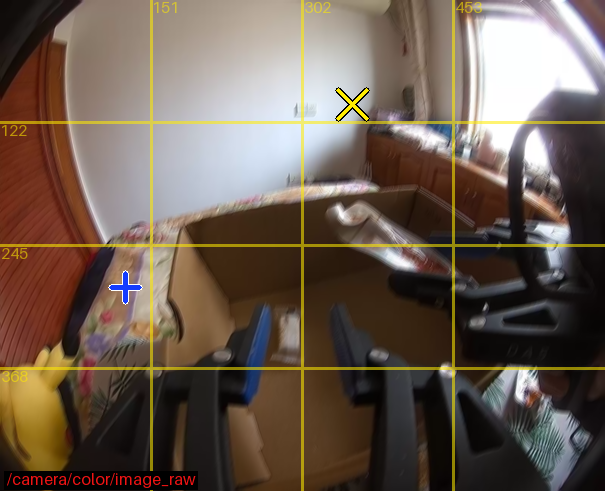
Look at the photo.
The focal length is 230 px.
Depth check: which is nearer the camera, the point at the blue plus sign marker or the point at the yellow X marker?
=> The point at the blue plus sign marker.
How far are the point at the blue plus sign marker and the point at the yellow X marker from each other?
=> Roughly 2004 mm.
